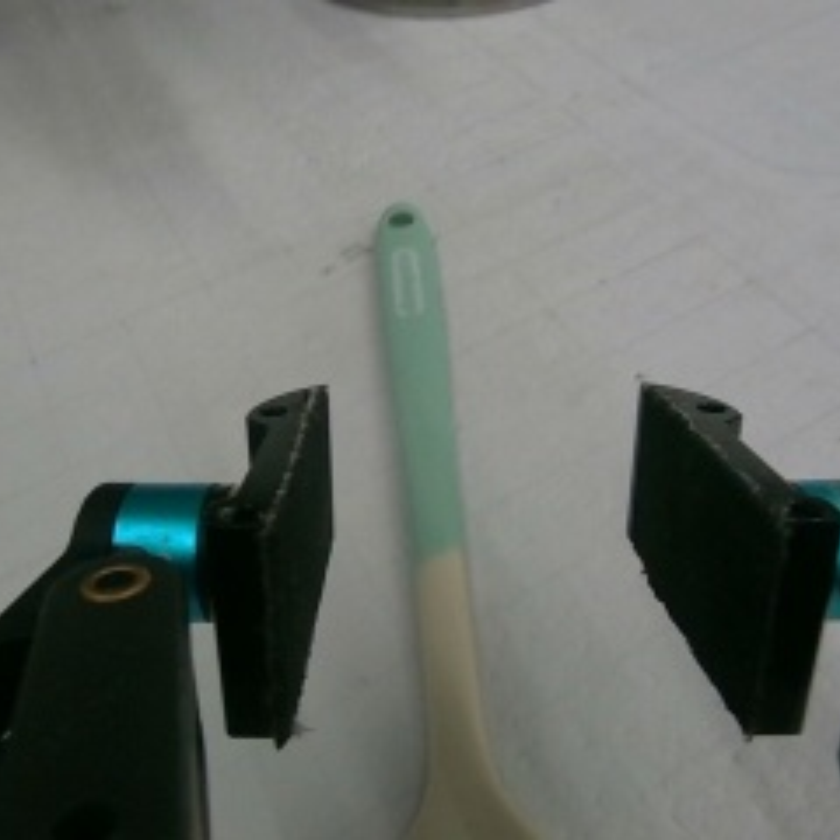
Prompt: Find the depth of the green handle at (x=407, y=271). Measure in cm.
Response: 20.3 cm

Prompt: Tell me how wide the green handle at (x=407, y=271) is. Measure in cm.
Response: 1.3 cm

